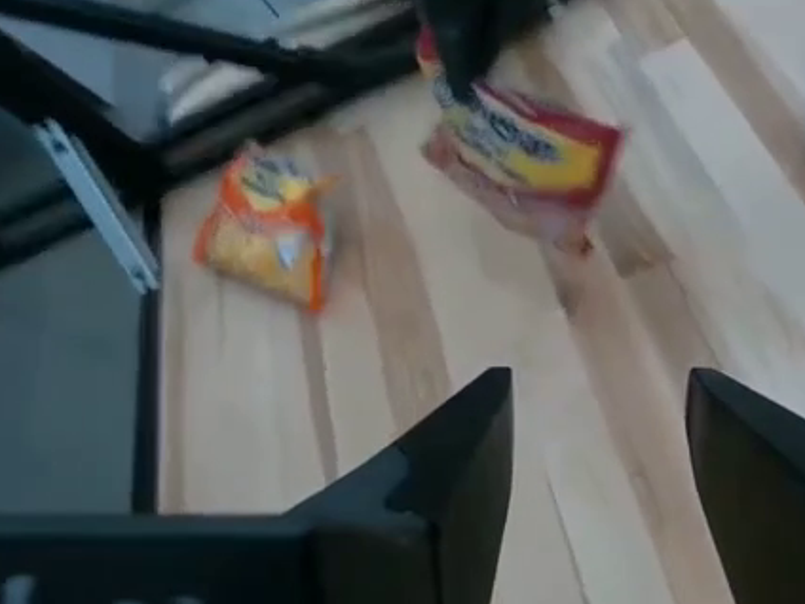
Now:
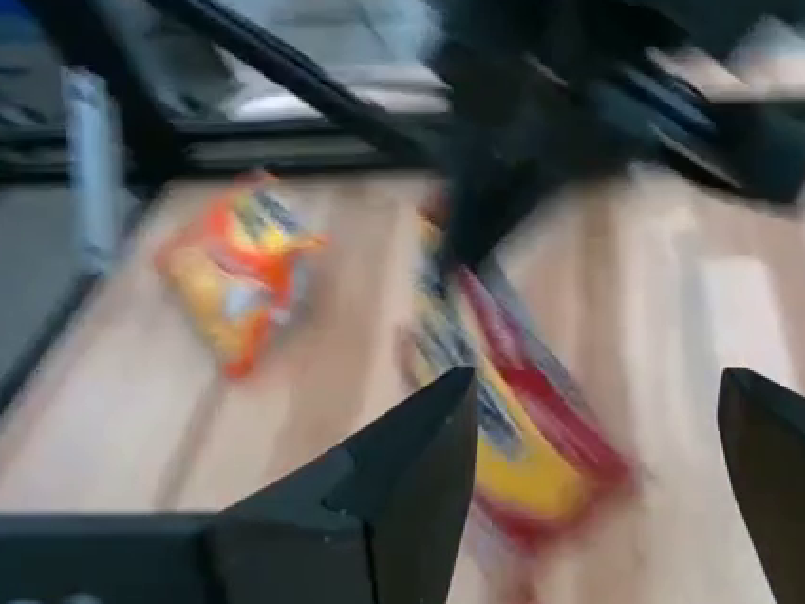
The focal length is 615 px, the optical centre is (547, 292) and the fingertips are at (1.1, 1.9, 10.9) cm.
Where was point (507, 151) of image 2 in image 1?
[467, 3]
